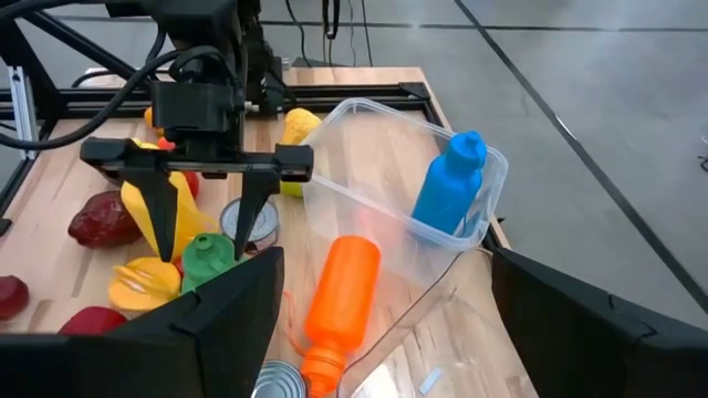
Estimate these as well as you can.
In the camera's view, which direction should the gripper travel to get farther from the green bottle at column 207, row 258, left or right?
right
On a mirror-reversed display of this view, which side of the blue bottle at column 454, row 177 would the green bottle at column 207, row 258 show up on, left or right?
right
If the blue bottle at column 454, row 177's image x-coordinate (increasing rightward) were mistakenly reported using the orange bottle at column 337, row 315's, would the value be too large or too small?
too small
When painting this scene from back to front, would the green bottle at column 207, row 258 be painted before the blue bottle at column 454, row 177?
no
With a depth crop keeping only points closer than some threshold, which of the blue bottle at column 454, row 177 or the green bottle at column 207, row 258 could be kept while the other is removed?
the green bottle
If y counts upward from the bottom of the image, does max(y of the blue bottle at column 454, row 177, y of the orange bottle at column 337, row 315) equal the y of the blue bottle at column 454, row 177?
yes
